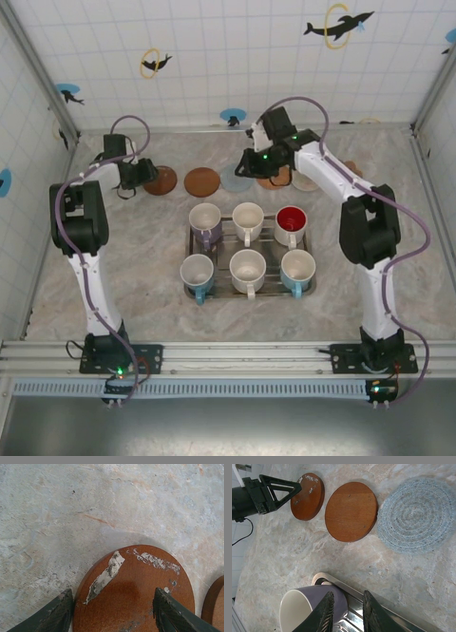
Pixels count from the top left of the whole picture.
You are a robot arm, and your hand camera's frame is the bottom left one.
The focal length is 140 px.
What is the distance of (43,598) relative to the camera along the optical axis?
0.093m

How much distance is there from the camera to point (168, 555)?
118 mm

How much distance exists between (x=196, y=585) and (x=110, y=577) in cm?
10.4

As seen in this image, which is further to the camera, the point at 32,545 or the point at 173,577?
the point at 173,577

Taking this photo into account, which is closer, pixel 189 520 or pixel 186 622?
pixel 186 622

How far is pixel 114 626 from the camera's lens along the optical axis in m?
0.095

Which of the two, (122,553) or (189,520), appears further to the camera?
(189,520)

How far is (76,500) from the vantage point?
10.7 centimetres

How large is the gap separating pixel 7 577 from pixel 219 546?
21.3 centimetres

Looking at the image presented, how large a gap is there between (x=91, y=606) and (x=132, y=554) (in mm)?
46

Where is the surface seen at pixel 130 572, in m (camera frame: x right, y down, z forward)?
(0.014, 0.018, 0.103)

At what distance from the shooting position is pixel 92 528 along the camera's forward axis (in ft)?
0.359

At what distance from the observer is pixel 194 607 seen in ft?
0.409

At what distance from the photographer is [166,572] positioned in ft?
0.378

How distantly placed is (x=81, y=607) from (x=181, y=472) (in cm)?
17.1

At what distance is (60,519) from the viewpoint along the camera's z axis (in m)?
0.101

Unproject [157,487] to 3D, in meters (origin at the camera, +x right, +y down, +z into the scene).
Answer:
(0.046, -0.062, 0.138)
